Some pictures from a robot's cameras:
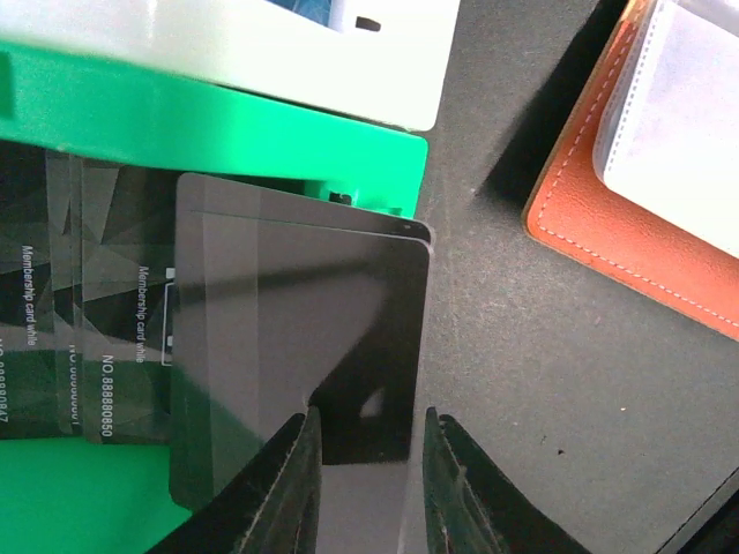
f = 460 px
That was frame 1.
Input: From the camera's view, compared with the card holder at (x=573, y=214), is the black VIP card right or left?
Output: left
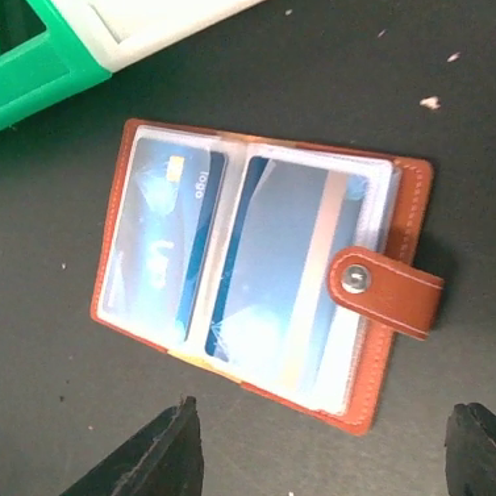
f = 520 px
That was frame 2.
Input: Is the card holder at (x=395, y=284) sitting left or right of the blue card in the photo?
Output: right
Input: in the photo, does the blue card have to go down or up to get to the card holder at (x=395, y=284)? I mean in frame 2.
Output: down
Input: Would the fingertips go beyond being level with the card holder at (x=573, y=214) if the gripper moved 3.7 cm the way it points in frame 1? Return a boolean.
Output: false
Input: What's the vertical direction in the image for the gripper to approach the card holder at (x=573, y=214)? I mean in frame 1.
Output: up
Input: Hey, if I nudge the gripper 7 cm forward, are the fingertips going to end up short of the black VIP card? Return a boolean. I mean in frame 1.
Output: false
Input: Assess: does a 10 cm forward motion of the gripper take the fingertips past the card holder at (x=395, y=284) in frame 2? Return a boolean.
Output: true
